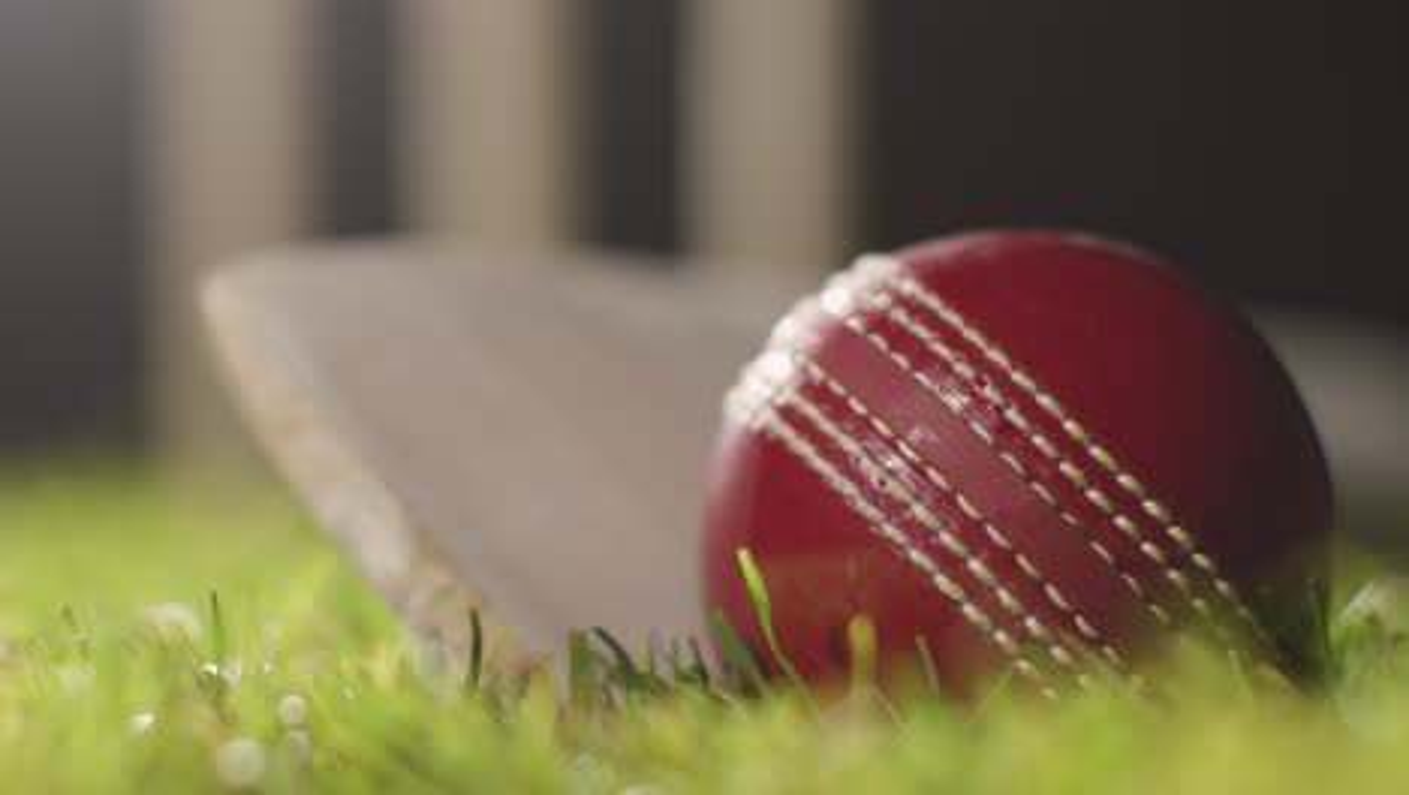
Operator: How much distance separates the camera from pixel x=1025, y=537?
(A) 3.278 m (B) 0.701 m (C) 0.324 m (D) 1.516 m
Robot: C
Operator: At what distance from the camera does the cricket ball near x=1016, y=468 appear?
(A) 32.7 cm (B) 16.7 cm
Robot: A
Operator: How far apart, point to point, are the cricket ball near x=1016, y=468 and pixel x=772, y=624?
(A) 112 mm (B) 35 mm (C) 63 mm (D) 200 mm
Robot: B
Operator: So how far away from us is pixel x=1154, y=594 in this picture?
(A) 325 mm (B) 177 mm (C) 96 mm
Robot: A
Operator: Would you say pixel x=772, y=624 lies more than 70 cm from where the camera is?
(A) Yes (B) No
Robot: B
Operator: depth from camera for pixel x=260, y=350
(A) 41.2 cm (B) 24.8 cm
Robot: A
